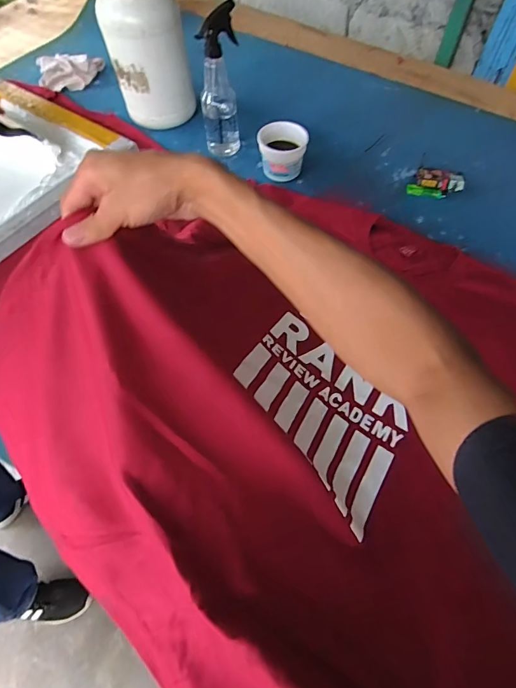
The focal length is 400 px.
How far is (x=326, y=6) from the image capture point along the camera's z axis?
113.8 cm

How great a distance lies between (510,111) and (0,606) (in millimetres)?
1732

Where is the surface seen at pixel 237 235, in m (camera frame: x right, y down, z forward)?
(-0.016, -0.086, 0.314)

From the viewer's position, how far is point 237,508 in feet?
1.243

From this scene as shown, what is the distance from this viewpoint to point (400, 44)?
1.088 metres

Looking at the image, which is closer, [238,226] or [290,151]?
[238,226]

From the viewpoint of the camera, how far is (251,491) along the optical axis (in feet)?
1.272

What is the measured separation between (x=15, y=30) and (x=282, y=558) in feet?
4.798

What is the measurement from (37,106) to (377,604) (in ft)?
3.647

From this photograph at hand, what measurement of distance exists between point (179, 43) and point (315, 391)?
731mm

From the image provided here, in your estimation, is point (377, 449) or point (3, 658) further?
point (3, 658)

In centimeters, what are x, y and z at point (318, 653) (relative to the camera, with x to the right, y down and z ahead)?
(5.3, 26.9, 35.4)

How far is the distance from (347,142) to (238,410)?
705mm

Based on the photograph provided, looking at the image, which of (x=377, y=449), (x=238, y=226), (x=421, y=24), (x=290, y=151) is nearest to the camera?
(x=238, y=226)

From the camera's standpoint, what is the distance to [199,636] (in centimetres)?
37.3

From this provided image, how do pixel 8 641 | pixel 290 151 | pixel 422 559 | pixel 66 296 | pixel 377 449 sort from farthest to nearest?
pixel 8 641
pixel 290 151
pixel 377 449
pixel 422 559
pixel 66 296

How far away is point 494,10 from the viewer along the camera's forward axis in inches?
37.35

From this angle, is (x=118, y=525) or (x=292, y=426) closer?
(x=118, y=525)

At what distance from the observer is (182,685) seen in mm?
362

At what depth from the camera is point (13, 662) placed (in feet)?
3.742

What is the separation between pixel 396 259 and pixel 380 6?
90.0cm

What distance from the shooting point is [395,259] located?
66.6cm

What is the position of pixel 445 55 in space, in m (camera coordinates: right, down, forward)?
(0.501, -0.771, 1.009)
